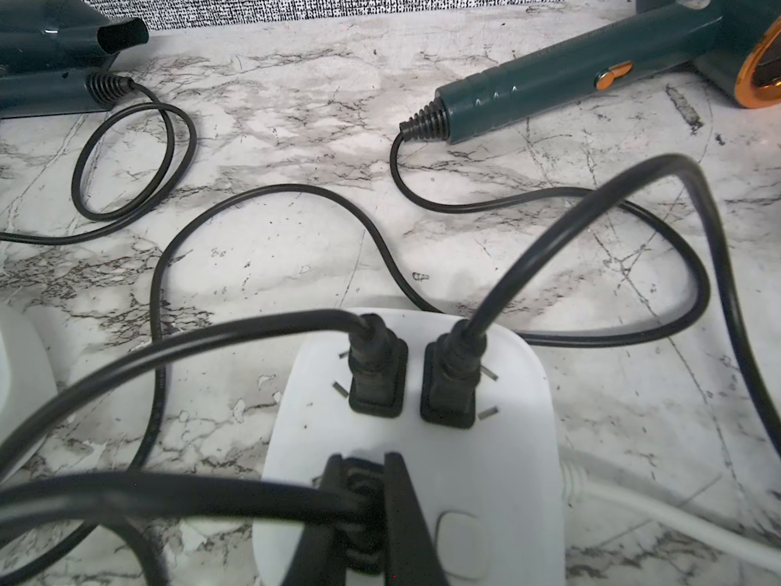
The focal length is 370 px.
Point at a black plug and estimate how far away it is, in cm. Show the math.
Pixel: (465, 373)
Edges: (444, 424), (460, 321)
Apparent size = √((460 - 444)² + (424 - 321)²) = 104 px
Actual size ≈ 3.0 cm
Distance from the camera = focal length · actual size / apparent size = 370 · 3.0 / 104 = 10.7 cm
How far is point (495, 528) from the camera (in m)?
0.096
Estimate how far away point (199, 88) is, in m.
0.304
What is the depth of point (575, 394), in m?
0.148
